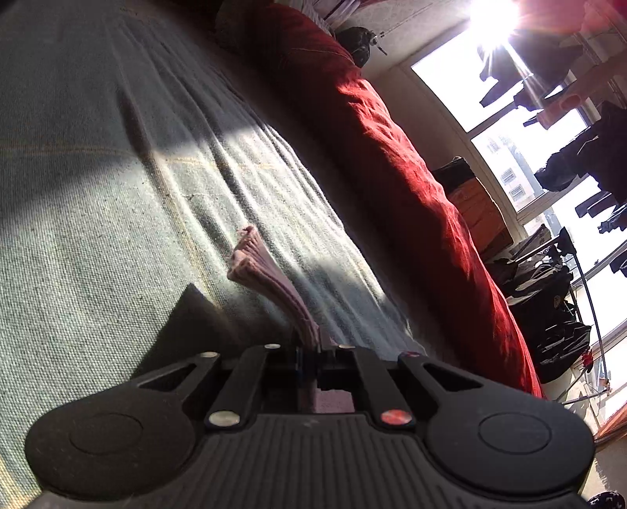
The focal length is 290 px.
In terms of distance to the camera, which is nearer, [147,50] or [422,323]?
[147,50]

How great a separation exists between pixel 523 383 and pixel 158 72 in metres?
0.90

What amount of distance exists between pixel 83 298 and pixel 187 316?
2.23 inches

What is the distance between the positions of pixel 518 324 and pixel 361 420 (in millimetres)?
1583

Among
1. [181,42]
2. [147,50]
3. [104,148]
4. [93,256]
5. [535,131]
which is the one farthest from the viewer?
[535,131]

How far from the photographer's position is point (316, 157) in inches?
19.15

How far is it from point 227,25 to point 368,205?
1.862ft

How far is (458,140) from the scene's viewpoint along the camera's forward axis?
190.5 cm

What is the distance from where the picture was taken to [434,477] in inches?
1.63

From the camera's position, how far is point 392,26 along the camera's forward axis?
52.28 inches

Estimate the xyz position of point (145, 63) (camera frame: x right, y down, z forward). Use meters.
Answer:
(-0.183, -0.223, 0.229)

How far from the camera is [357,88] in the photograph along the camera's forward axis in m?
0.58

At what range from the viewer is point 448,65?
175.4 cm

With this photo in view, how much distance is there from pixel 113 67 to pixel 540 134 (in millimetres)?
2541

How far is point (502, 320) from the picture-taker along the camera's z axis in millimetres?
554

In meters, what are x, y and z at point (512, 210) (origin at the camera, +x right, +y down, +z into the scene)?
(1.601, -0.425, 1.889)

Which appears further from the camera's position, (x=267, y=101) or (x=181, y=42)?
(x=267, y=101)

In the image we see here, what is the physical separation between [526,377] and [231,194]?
0.76 m

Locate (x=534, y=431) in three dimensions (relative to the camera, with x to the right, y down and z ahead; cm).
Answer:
(5.2, 3.9, 4.4)

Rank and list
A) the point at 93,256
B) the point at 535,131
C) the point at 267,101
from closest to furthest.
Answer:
the point at 93,256 → the point at 267,101 → the point at 535,131

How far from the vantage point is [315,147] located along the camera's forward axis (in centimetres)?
51.7

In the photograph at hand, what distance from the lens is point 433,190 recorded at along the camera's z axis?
61.3 cm

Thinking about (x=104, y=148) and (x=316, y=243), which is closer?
(x=104, y=148)
